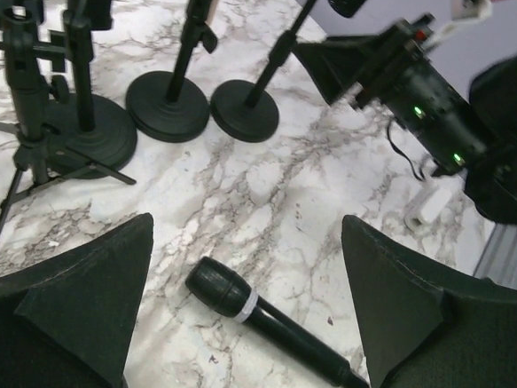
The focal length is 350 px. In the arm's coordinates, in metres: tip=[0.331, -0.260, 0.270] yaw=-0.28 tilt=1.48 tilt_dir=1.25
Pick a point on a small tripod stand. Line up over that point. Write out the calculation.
Small tripod stand: pixel (42, 139)
Going straight down, the gripper lands at: (152, 329)
Error right in the image: about -0.127 m
Error up in the image: about 0.121 m
Image right, in the arm's axes = (cos(yaw), sin(yaw)) = (cos(-0.28), sin(-0.28)) = (0.961, -0.276)
Image up, in the arm's axes = (-sin(yaw), cos(yaw)) = (0.276, 0.961)
Move = error right * image right + error up * image up = -0.127 * (0.961, -0.276) + 0.121 * (0.276, 0.961) = (-0.089, 0.151) m
New position = tip + move = (0.331, -0.260) + (-0.089, 0.151) = (0.242, -0.109) m
Distance to move = sqrt((-0.089)^2 + 0.151^2) = 0.175 m
Lined up to begin with (within 0.02 m)? 0.175 >= 0.02, so no
